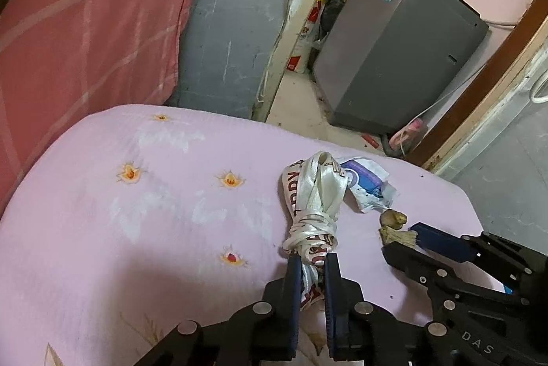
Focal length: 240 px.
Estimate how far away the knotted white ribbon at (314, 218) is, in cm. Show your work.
True size ≈ 8.2 cm
Endpoints: (314, 155), (316, 300)
Size in the image = sqrt((316 - 314)^2 + (300 - 155)^2) = 145 px
Depth = focal length * true size / size in the image = 240 * 8.2 / 145 = 13.6 cm
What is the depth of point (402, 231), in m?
0.178
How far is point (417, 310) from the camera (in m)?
0.141
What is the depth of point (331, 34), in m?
1.104
